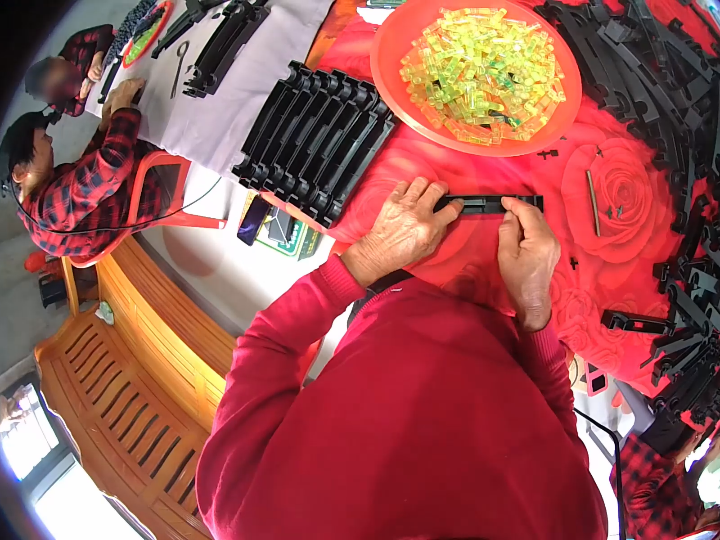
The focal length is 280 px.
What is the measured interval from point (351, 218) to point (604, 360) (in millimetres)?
497

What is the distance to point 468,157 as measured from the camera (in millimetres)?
319

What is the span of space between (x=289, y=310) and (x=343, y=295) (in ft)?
0.214

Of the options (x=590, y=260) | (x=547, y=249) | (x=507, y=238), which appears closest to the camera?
(x=547, y=249)

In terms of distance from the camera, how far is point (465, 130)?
282 millimetres

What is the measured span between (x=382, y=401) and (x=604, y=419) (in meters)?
1.386

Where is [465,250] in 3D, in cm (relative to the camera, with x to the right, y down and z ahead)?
(13.9, -2.7, 34.8)

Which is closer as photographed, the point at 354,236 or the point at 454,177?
the point at 454,177

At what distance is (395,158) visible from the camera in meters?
0.345

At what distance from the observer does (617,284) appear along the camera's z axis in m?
0.297

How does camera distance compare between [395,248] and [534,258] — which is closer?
[534,258]

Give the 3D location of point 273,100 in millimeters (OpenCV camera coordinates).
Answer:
(-137, -248, 341)

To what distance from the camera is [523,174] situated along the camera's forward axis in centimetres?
29.7

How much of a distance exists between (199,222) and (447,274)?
1.211m

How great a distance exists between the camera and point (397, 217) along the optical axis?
0.300 meters

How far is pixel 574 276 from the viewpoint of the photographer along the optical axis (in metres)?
0.313

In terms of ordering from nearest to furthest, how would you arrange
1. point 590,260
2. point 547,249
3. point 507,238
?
point 547,249, point 507,238, point 590,260

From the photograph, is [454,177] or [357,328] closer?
[454,177]

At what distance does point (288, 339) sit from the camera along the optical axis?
309 mm

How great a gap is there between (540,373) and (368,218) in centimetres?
30.0

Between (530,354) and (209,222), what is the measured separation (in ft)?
4.208

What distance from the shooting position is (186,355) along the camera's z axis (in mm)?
904

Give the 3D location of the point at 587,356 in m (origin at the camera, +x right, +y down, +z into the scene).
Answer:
(0.381, 0.146, 0.334)
